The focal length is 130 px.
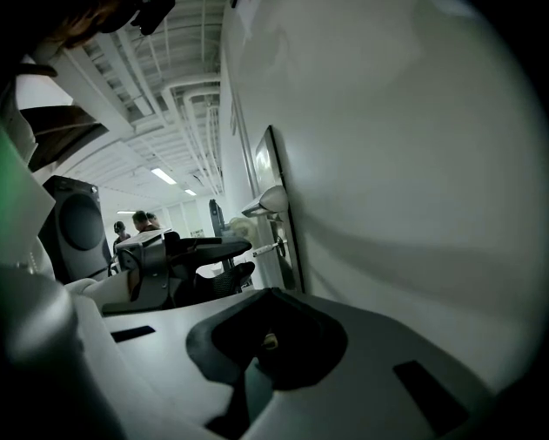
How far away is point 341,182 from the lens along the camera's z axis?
10.7 centimetres

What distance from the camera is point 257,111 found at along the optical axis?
213mm

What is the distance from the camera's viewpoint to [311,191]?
0.147 m

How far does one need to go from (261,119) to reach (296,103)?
11.4 centimetres

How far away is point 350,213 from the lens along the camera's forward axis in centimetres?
10.7

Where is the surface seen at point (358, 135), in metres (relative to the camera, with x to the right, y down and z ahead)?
(0.062, -0.063, 0.079)

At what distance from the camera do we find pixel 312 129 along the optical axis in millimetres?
117

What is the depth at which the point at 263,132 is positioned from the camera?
0.716 feet

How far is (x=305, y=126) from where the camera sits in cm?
12.4

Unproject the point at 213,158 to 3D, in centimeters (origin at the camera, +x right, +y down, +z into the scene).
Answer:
(-120.6, -124.2, 235.4)

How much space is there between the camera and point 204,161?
2342mm

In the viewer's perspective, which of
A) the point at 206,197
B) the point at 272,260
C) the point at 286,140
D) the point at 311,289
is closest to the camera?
the point at 286,140

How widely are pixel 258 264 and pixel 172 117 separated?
186.2cm

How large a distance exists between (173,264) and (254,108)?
1.016 feet

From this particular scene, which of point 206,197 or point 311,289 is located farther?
point 206,197

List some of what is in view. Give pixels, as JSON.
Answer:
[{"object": "door", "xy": [404, 129]}]

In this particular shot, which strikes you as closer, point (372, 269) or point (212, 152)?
point (372, 269)

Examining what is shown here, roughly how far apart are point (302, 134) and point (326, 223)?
10.3 cm
